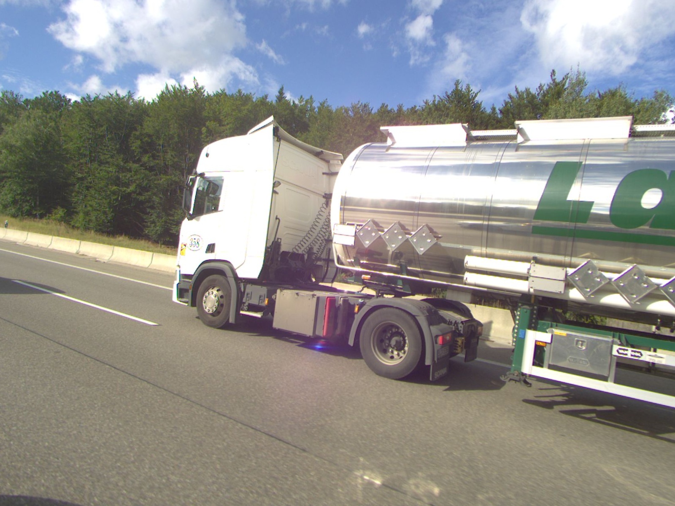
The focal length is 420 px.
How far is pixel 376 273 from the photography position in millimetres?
6684

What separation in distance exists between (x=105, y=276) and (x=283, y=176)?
1047 centimetres

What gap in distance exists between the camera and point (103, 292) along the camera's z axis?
426 inches

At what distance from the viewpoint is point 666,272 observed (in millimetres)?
4605

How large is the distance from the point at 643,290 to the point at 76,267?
18569 mm

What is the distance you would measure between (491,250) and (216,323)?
5.51 m

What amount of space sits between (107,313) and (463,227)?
664cm

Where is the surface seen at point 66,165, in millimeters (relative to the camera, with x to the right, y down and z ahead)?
(-42258, -13076, 66234)

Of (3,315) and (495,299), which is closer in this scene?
(495,299)

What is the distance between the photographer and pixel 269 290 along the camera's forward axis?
7082 millimetres

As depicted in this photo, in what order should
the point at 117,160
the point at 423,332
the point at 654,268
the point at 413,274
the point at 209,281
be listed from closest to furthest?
the point at 654,268
the point at 423,332
the point at 413,274
the point at 209,281
the point at 117,160

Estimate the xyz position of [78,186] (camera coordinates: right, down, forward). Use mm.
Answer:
(-39381, -9809, 64656)

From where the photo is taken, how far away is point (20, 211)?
223ft

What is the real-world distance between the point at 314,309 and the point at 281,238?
52.1 inches

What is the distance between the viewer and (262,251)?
24.1 feet

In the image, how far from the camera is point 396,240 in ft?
19.7

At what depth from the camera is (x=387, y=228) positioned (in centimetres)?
605

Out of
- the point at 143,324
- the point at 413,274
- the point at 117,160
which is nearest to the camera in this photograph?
the point at 413,274

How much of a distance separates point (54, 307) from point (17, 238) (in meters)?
26.8

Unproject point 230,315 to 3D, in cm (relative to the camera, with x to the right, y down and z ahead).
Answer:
(-195, 110, 763)

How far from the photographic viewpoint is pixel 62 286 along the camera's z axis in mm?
10757

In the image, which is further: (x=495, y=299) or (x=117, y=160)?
(x=117, y=160)

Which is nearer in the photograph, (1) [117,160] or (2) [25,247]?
(2) [25,247]
